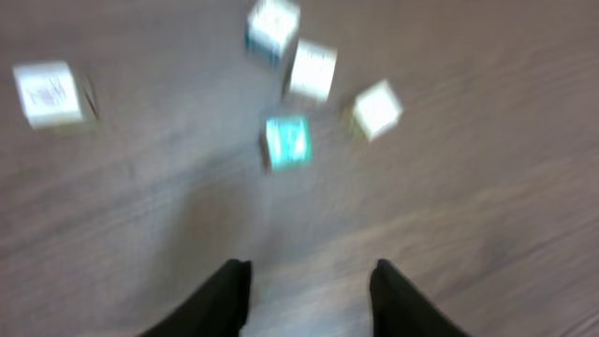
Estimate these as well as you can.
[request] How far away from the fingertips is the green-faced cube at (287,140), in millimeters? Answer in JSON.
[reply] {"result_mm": 134}
